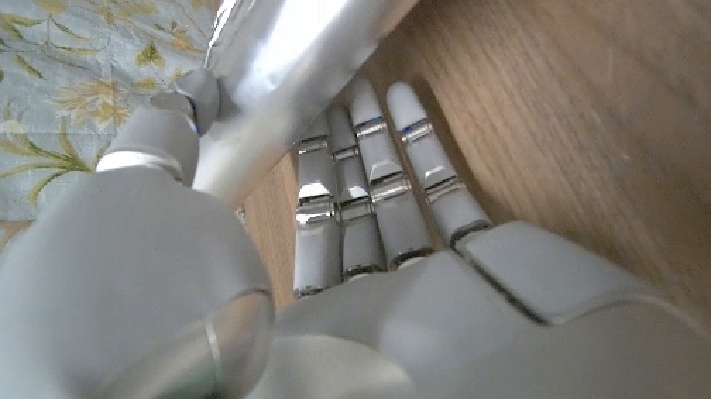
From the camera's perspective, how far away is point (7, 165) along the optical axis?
329 mm

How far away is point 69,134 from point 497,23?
0.509 meters

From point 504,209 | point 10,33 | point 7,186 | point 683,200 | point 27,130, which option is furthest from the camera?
point 10,33

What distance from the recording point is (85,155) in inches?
14.93

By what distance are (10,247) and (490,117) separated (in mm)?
454

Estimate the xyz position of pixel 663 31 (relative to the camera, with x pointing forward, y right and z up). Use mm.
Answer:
(102, 89, 45)

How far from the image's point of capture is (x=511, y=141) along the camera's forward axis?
0.455 feet

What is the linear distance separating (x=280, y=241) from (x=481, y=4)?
11.76 inches

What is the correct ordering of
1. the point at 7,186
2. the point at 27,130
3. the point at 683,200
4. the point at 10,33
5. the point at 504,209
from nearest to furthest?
the point at 683,200
the point at 504,209
the point at 7,186
the point at 27,130
the point at 10,33

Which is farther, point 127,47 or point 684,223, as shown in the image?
point 127,47

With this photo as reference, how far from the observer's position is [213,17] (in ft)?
2.107

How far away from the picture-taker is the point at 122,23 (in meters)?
0.528

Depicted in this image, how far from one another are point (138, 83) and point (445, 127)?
548 mm

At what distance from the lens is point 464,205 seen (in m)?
0.104

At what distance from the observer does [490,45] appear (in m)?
0.145

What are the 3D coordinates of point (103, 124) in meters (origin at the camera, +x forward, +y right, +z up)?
(0.416, -0.366, 0.100)

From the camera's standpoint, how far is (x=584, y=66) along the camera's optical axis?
118 mm

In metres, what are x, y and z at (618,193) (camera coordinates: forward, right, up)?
(0.113, 0.085, 0.002)

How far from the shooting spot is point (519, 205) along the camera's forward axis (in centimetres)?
13.8

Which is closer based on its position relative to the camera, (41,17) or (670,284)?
(670,284)

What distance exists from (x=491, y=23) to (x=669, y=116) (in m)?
0.072

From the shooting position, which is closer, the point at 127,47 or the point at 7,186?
the point at 7,186

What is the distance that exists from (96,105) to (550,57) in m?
0.553
